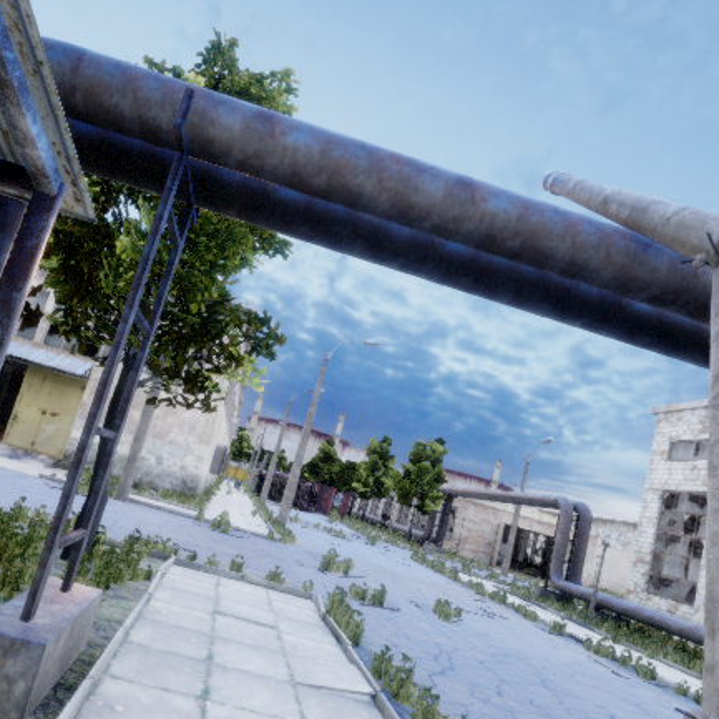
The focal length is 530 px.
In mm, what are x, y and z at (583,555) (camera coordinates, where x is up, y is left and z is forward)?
(-9832, -10859, 27250)

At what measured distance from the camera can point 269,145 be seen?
4.75m

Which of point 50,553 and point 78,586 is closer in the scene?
point 50,553

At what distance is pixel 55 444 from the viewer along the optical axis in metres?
23.0

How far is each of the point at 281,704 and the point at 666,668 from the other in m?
15.7

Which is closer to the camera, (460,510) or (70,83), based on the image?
(70,83)

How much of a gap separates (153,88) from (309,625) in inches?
314

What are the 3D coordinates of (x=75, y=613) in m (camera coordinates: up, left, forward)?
(-2.23, 2.50, 4.19)

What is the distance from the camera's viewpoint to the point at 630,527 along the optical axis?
195 ft

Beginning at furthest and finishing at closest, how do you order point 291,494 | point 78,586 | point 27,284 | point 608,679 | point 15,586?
point 291,494 → point 608,679 → point 15,586 → point 78,586 → point 27,284

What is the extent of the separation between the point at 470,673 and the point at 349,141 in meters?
8.30

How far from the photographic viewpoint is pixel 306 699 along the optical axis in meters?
5.44

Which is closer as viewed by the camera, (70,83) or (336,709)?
(70,83)

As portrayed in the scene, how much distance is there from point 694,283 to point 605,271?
0.83m

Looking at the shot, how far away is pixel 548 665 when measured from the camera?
448 inches

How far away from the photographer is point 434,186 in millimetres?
5011

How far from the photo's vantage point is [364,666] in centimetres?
678

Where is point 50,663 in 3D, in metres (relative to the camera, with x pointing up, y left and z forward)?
(-2.37, 2.41, 3.67)

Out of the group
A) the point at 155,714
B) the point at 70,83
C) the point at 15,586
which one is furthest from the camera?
the point at 15,586

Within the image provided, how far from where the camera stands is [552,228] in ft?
17.1

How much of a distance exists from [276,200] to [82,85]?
2022mm

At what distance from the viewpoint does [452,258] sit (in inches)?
238

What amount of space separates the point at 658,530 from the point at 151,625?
1112 inches
